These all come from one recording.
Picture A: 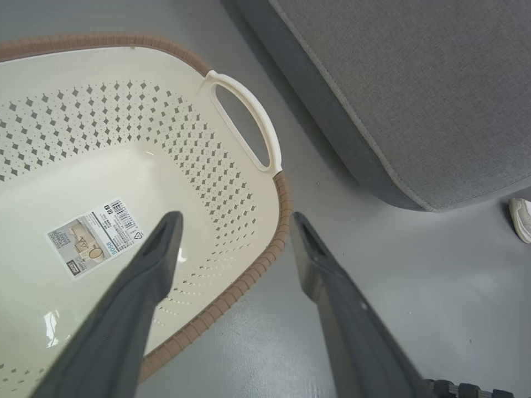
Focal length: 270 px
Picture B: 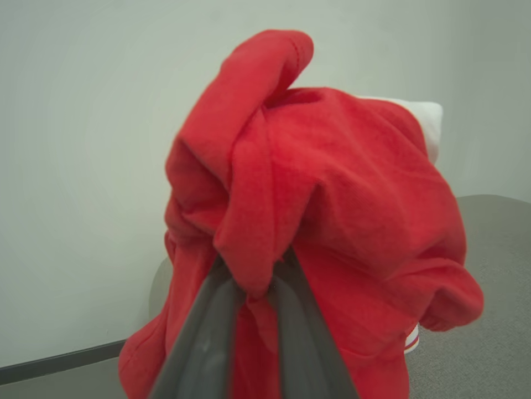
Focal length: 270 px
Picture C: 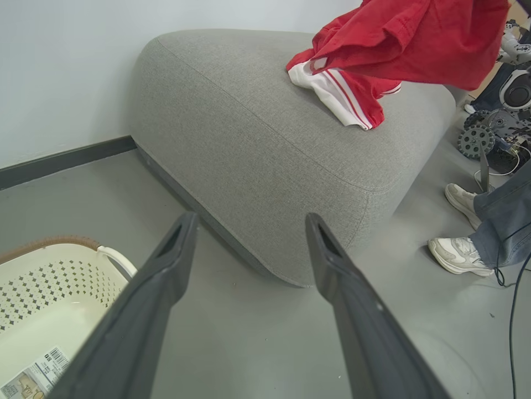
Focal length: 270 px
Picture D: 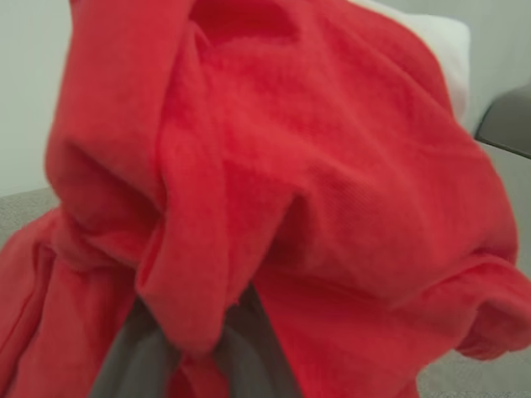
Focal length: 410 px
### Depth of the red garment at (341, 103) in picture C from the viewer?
Somewhere near 45.4 cm.

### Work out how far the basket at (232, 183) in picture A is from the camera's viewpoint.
Roughly 29.6 cm.

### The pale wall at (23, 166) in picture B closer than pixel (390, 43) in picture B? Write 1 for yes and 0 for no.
1

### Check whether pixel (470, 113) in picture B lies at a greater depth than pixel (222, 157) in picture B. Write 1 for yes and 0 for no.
1

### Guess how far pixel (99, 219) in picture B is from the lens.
About 56.2 cm.

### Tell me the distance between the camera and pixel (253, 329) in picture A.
Maybe 34.7 cm.

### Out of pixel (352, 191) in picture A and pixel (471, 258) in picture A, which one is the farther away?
pixel (471, 258) in picture A

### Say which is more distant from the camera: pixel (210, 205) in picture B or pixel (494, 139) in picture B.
The farther one is pixel (494, 139) in picture B.

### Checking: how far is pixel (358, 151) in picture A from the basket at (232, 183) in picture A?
22.3 cm or so.

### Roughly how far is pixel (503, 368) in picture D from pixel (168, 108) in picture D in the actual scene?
~31.5 cm

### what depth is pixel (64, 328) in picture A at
The depth is 24.1 cm.

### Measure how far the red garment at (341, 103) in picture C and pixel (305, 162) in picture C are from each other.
Approximately 13.6 cm.

